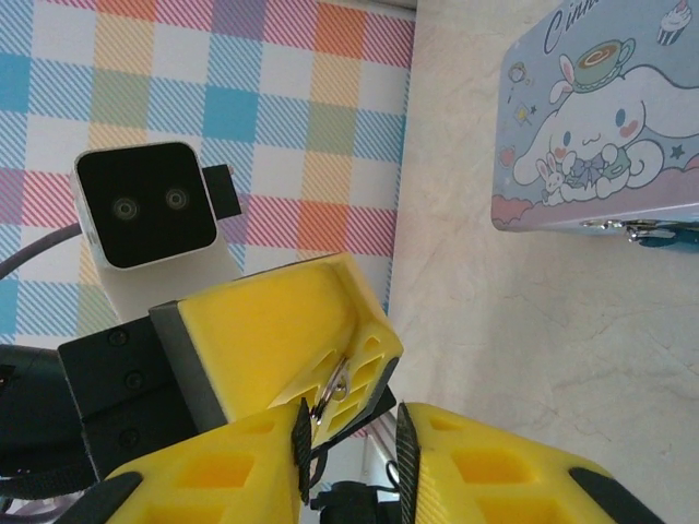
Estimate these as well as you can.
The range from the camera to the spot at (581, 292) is 31.4 centimeters.
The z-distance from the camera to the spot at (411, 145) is 69.2 centimeters.
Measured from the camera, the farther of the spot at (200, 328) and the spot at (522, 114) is the spot at (522, 114).
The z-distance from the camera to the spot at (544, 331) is 35.0 centimeters.
